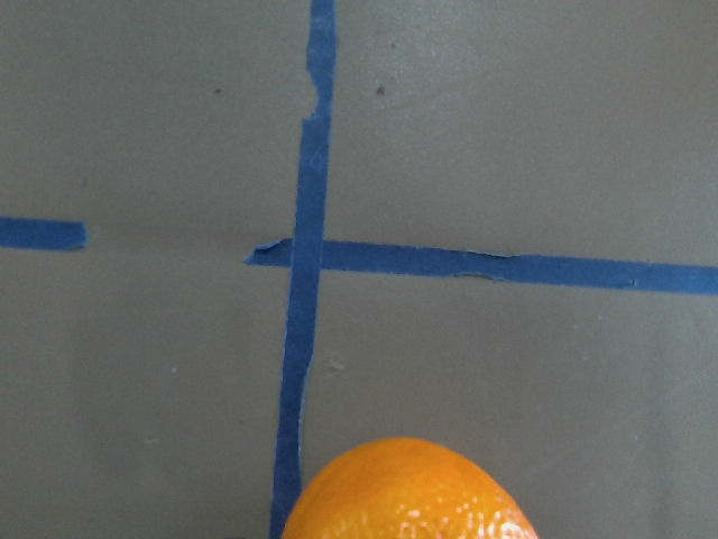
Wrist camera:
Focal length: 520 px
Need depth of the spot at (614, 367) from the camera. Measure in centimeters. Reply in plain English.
17.9 cm, roughly.

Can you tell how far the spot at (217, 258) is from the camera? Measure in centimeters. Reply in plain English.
Its depth is about 17.2 cm.

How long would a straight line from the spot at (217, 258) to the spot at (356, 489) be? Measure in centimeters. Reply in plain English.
I get 8.5 cm.

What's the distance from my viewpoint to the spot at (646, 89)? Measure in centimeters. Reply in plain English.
Looks like 18.4 cm.

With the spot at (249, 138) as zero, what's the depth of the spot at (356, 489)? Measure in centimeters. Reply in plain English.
Something like -4.1 cm.

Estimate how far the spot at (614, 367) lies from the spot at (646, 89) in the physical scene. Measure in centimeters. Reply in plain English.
Approximately 9.9 cm.

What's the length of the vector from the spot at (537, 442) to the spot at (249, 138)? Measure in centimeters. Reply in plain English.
~14.2 cm

